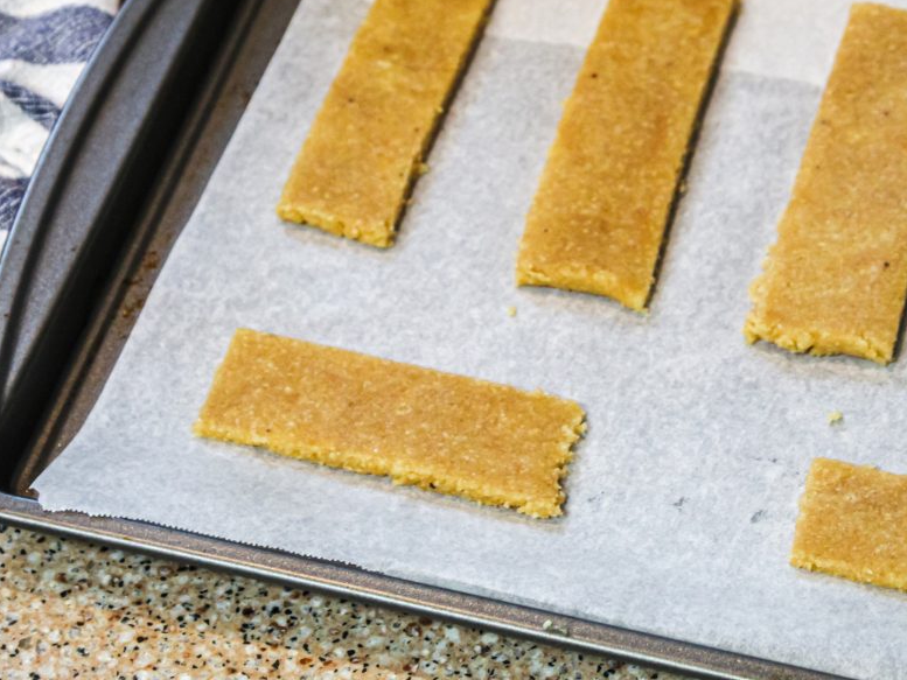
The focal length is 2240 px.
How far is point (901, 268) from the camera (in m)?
0.637
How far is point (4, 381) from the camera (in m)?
0.624
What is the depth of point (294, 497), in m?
0.611
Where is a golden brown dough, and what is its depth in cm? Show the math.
Position in the image: (393, 421)
Edge pixels: (215, 383), (570, 457)
Size in the image = sqrt((570 - 215)**2 + (457 - 383)**2) = 363 px
Actual size ~ 10.0 cm
Depth = focal length * actual size / size in the image = 2240 * 10.0 / 363 = 61.7 cm
